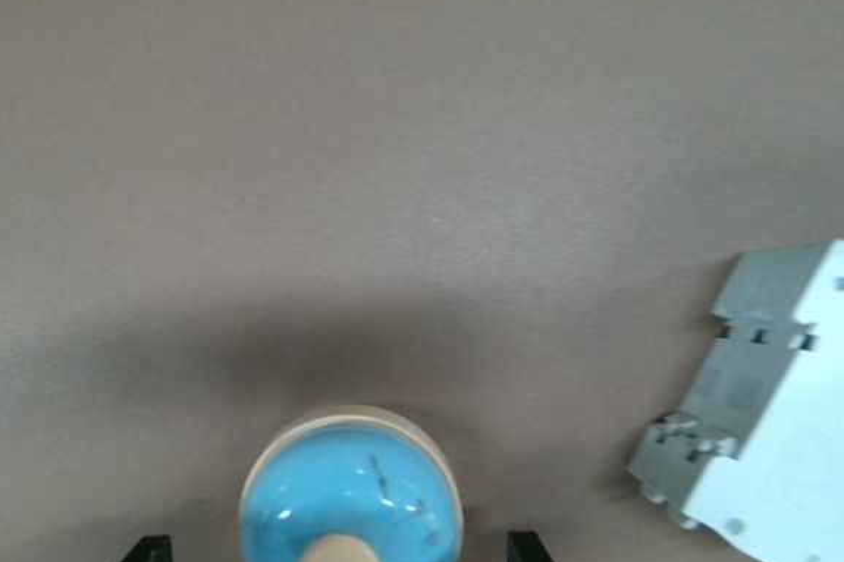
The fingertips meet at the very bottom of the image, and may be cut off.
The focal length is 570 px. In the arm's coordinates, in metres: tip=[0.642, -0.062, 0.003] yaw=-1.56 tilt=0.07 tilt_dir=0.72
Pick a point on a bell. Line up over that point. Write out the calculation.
Bell: at (353, 527)
Spot straight below the gripper: (339, 543)
Error right in the image ≈ 0.007 m
Error up in the image ≈ 0.016 m
Image right, in the arm's axes = (cos(yaw), sin(yaw)) = (cos(-1.56), sin(-1.56)) = (0.011, -1.000)
Image up, in the arm's axes = (-sin(yaw), cos(yaw)) = (1.000, 0.011)
Move = error right * image right + error up * image up = 0.007 * (0.011, -1.000) + 0.016 * (1.000, 0.011) = (0.016, -0.007) m
Goal = tip + move = (0.642, -0.062) + (0.016, -0.007) = (0.658, -0.069) m
Distance to move = sqrt(0.016^2 + (-0.007)^2) = 0.017 m
Lined up before the move (within 0.02 m)? 0.017 < 0.02, so yes
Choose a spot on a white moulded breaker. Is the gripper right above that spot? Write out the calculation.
White moulded breaker: at (771, 423)
Spot straight below the gripper: (339, 543)
Error right in the image ≈ 0.104 m
Error up in the image ≈ 0.040 m
Image right, in the arm's axes = (cos(yaw), sin(yaw)) = (cos(-1.56), sin(-1.56)) = (0.011, -1.000)
Image up, in the arm's axes = (-sin(yaw), cos(yaw)) = (1.000, 0.011)
Move = error right * image right + error up * image up = 0.104 * (0.011, -1.000) + 0.040 * (1.000, 0.011) = (0.041, -0.104) m
Goal = tip + move = (0.642, -0.062) + (0.041, -0.104) = (0.683, -0.166) m
Distance to move = sqrt(0.041^2 + (-0.104)^2) = 0.112 m
Lined up (within 0.02 m)? 0.112 >= 0.02, so no
